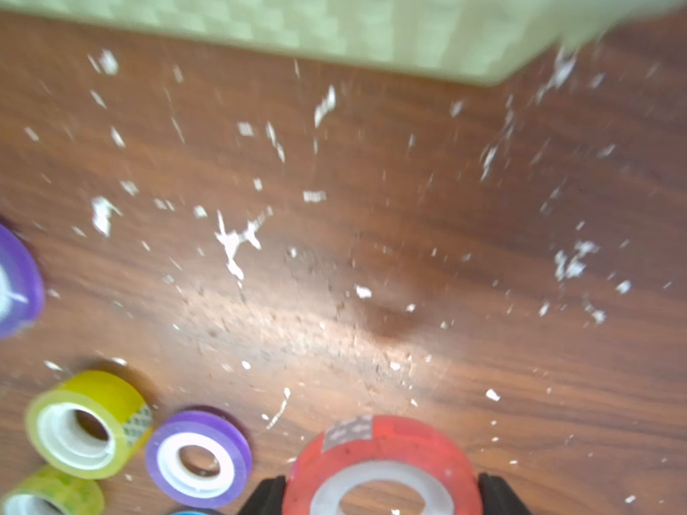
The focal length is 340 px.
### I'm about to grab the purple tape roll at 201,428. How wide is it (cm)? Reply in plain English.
Side to side, the width of the purple tape roll at 201,428 is about 5.3cm.

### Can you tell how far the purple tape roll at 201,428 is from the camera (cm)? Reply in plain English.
The range from the camera to the purple tape roll at 201,428 is 17.2cm.

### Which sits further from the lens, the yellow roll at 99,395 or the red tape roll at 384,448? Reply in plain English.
As for the red tape roll at 384,448 and the yellow roll at 99,395, the farther away is the yellow roll.

